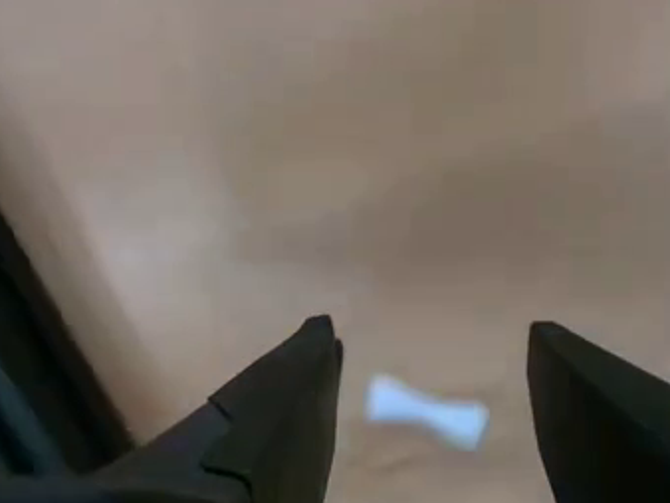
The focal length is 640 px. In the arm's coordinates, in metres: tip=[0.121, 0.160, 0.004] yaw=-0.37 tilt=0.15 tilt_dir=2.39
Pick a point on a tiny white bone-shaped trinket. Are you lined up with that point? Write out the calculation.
Tiny white bone-shaped trinket: at (429, 410)
Where the gripper would land: (446, 315)
Error right in the picture ≈ -0.003 m
Error up in the picture ≈ -0.022 m
Picture right, in the arm's axes = (cos(yaw), sin(yaw)) = (cos(-0.37), sin(-0.37)) = (0.932, -0.362)
Picture up, in the arm's axes = (-sin(yaw), cos(yaw)) = (0.362, 0.932)
Move = error right × picture right + error up × picture up = -0.003 × (0.932, -0.362) + (-0.022) × (0.362, 0.932) = (-0.011, -0.019) m
New position = tip + move = (0.121, 0.160) + (-0.011, -0.019) = (0.110, 0.141) m
Length of the move = √((-0.011)² + (-0.019)²) = 0.022 m
Lined up (within 0.02 m)? 0.022 ≥ 0.02, so no
